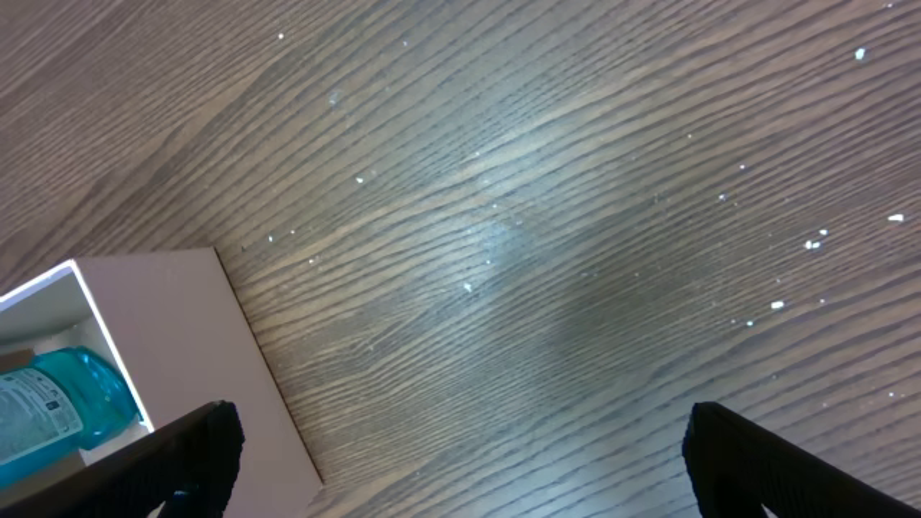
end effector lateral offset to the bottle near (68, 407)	Left: 26 cm
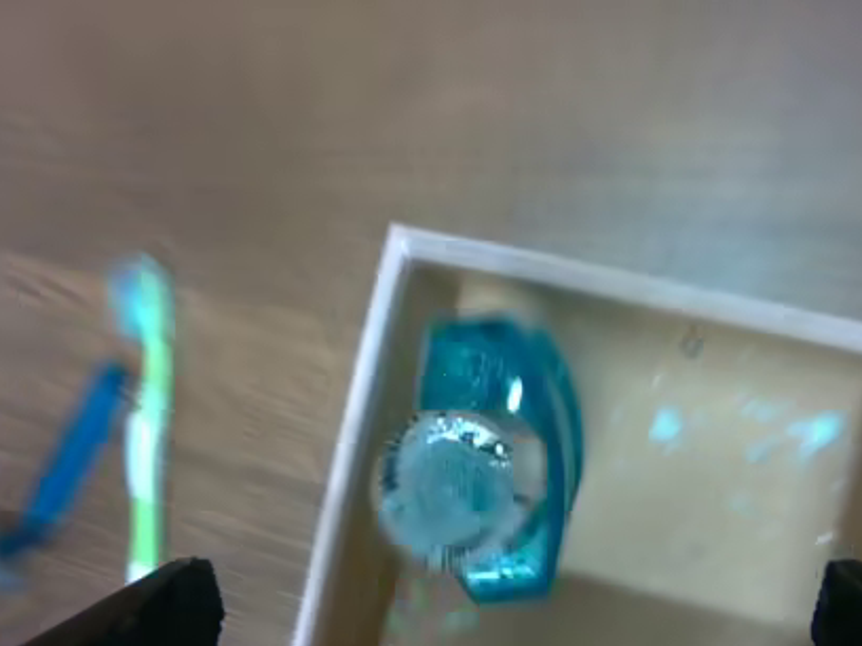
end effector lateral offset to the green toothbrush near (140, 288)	Left: 18 cm
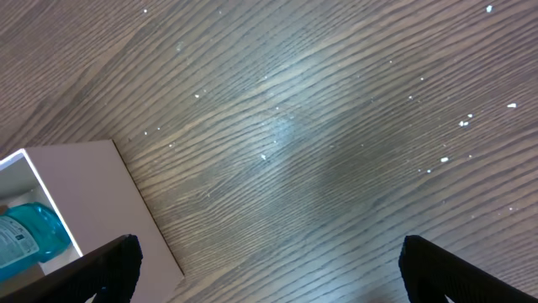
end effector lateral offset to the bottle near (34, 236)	Left: 27 cm
